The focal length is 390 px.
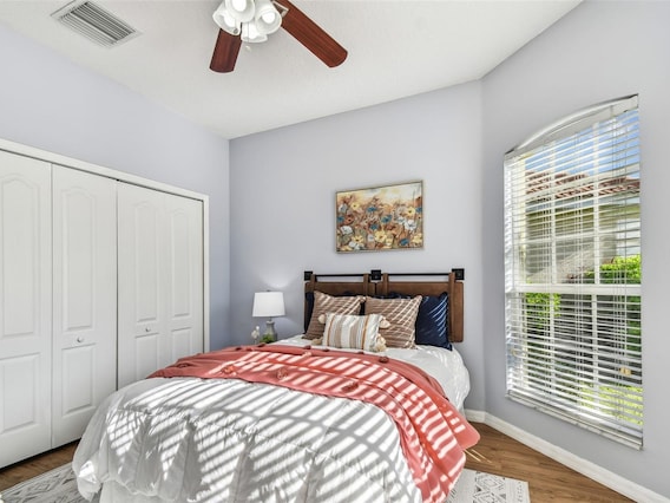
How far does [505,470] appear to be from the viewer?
2.38m

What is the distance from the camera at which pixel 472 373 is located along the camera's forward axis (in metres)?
3.22

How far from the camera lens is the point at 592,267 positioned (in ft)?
7.59

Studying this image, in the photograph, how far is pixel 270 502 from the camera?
4.62 ft

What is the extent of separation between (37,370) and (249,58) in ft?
8.68

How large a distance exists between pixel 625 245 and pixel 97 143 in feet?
12.3

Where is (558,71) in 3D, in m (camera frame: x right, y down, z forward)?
(1.46, -1.17, 2.54)

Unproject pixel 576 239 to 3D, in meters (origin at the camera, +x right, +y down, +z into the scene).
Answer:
(1.50, -0.08, 2.42)

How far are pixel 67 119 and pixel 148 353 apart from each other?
1.97 meters

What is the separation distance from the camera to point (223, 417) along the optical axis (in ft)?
5.43

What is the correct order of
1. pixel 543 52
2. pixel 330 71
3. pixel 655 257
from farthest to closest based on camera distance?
1. pixel 330 71
2. pixel 543 52
3. pixel 655 257

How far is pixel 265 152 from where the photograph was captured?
4.42m

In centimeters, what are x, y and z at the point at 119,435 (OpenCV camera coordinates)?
(-102, 87, 185)

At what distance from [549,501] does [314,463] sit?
1476mm

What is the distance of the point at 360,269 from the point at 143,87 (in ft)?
8.32

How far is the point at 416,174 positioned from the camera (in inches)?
138

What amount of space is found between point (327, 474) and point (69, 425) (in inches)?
94.5

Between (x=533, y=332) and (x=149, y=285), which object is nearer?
(x=533, y=332)

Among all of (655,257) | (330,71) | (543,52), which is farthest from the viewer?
(330,71)

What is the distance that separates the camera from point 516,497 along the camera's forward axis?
2084 millimetres

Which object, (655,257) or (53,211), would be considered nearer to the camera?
(655,257)

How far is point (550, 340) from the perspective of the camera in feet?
8.55

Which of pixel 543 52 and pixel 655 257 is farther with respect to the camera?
pixel 543 52
